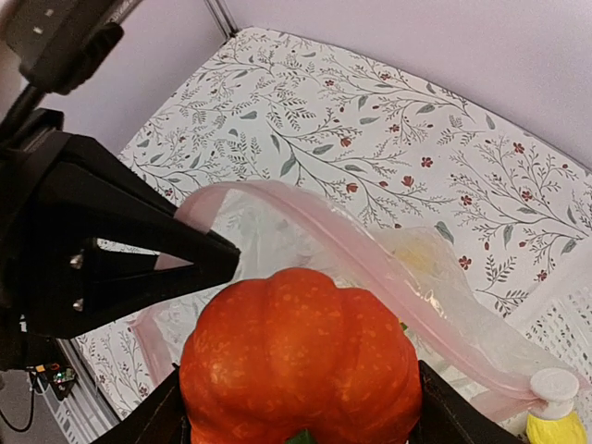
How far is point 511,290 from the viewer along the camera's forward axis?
305 mm

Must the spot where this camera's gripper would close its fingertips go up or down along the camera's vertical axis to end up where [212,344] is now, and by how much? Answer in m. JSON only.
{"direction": "up", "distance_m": 0.022}

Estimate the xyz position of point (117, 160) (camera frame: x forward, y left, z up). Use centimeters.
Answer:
(10.1, 6.6, 2.2)

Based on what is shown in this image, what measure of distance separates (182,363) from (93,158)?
0.241 feet

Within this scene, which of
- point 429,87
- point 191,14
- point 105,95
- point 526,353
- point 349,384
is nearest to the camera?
point 349,384

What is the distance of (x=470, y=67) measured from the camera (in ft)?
1.23

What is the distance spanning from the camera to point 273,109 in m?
0.49

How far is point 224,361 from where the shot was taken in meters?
0.07

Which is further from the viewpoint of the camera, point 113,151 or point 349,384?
point 113,151

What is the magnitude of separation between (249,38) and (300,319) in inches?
26.79

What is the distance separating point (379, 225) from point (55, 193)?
1.155 ft

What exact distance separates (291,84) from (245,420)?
20.58 inches

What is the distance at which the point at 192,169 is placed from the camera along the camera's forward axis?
490mm

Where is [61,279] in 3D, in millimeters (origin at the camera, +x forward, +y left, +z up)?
(80, 75, -19)

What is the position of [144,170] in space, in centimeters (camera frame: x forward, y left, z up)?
(52.3, 27.7, 9.0)

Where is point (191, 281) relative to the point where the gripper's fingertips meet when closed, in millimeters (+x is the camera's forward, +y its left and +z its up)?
(25, 43, 28)

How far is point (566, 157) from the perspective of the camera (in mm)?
337

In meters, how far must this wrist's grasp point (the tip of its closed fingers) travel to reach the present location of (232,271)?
0.05

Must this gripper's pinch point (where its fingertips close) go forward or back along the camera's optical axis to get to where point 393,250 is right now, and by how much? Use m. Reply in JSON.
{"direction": "forward", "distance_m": 0.259}

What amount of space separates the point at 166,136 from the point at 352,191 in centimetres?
36.3

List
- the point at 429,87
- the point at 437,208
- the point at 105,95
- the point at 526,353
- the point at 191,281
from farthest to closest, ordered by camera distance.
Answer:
the point at 105,95 > the point at 429,87 > the point at 437,208 > the point at 526,353 > the point at 191,281

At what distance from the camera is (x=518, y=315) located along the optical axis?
0.29m

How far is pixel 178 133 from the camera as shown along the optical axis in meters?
0.53

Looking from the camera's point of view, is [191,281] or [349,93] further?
[349,93]

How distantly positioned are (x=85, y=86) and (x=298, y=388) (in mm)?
640

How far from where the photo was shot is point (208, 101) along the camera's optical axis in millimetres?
547

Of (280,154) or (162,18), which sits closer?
(280,154)
